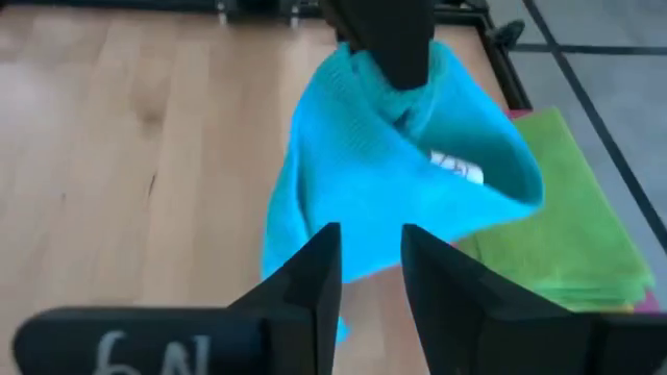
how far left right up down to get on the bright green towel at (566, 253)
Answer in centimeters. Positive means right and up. [21.2, -11.5]
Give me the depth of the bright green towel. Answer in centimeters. 31.9
